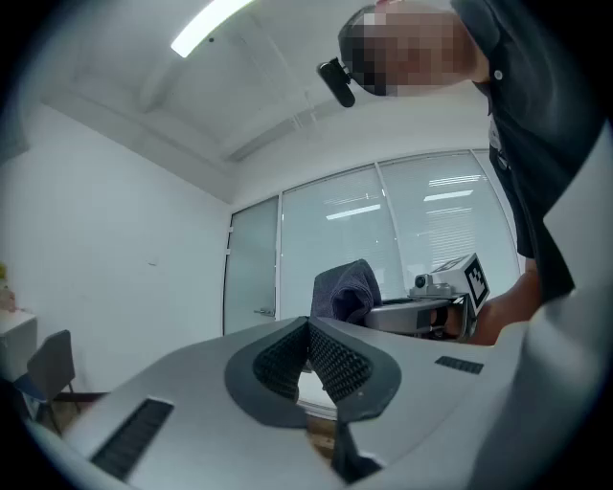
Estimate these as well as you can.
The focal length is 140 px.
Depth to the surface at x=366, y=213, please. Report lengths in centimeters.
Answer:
119 centimeters
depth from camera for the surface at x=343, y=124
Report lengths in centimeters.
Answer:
153 centimeters
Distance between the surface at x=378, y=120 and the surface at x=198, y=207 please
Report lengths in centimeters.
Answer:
254 centimeters
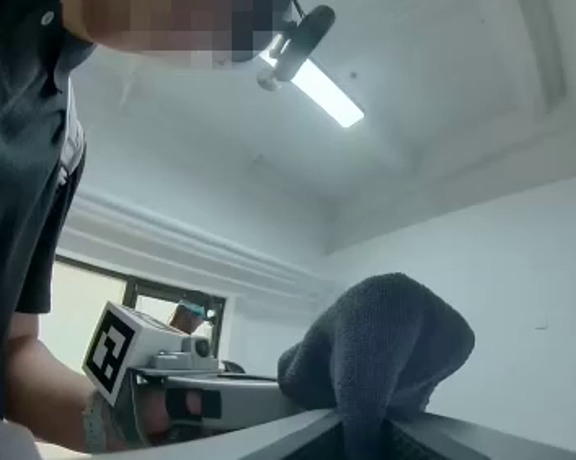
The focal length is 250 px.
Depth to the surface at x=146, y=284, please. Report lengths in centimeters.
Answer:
225 centimeters
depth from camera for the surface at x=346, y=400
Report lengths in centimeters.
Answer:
8 centimeters
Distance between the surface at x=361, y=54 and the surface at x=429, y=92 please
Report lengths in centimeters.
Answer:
71 centimeters
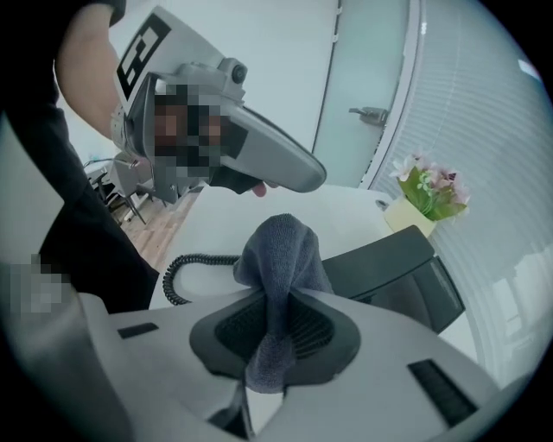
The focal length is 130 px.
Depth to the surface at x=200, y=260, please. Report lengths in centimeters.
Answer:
16 centimeters
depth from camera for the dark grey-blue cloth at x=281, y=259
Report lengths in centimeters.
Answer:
10 centimeters
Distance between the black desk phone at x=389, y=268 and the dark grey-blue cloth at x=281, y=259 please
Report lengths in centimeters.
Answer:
11 centimeters
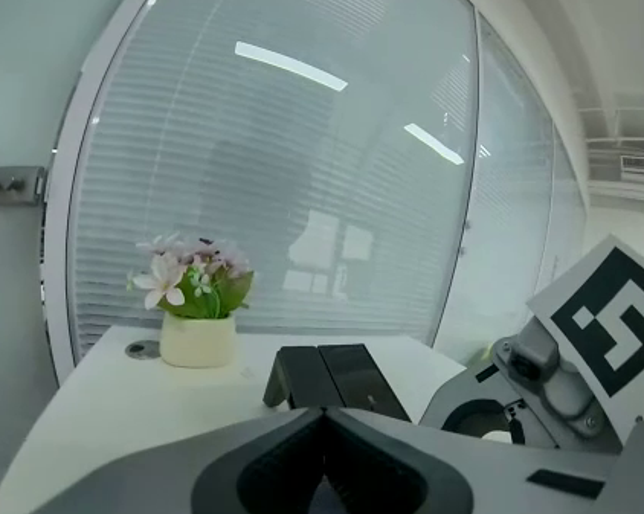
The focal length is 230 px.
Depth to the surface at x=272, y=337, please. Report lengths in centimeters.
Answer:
49 centimeters
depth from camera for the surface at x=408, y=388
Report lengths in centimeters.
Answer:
38 centimeters
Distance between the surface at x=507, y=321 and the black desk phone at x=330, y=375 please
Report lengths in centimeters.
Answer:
139 centimeters
